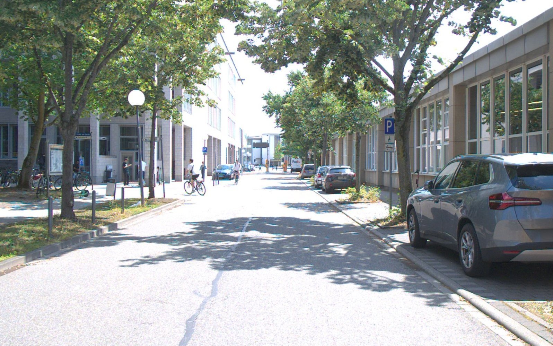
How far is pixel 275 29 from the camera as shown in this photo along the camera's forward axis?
14396 millimetres

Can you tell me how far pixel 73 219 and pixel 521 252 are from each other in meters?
11.0

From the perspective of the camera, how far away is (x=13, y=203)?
1962 cm

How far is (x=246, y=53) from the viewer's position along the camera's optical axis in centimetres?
1392

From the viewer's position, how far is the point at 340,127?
2560 centimetres

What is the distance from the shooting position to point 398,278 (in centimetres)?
777

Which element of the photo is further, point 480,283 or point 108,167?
point 108,167

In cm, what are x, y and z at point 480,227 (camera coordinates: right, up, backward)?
(275, -70, -748)

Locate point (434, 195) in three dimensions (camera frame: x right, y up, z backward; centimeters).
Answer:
(273, -37, -960)

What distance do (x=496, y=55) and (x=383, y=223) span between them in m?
6.03

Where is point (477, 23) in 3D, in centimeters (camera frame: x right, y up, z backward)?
(433, 307, -1187)

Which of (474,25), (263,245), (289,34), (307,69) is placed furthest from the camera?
(307,69)

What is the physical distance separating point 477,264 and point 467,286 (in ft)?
2.02

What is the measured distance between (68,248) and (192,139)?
1711 inches

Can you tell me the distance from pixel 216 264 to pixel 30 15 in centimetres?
719

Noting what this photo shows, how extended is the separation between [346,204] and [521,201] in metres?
15.3

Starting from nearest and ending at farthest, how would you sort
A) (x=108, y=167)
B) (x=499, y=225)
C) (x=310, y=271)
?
(x=499, y=225) < (x=310, y=271) < (x=108, y=167)

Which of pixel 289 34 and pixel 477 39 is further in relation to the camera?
pixel 289 34

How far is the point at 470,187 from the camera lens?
26.1 ft

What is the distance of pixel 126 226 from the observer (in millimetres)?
14607

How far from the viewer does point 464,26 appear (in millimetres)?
12235

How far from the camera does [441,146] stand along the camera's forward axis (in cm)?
2292
